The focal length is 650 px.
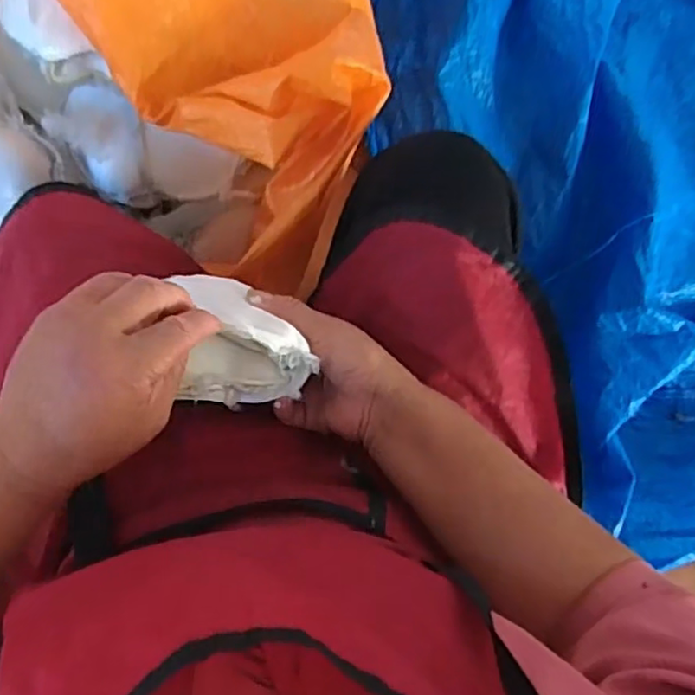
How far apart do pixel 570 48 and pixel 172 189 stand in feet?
1.702

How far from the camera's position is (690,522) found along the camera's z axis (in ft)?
2.831

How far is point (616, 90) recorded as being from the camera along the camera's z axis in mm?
847

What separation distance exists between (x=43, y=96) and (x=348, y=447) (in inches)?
17.85

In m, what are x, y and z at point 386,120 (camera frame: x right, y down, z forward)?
(0.045, -0.280, 0.876)

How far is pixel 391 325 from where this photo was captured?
488 mm

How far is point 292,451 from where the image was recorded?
46.8cm

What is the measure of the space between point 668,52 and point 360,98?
59.7 centimetres

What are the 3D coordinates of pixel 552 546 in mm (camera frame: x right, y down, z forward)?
(121, 122, 384)

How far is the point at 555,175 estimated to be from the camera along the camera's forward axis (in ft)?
2.824

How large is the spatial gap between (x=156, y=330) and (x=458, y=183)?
26.0cm

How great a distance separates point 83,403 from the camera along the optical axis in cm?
30.9

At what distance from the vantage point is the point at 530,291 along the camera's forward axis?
18.88 inches

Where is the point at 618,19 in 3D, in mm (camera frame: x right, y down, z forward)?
(351, -419, 935)

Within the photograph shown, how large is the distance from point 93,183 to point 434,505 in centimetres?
46.0

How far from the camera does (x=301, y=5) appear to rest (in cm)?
62.5

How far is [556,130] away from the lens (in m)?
0.859
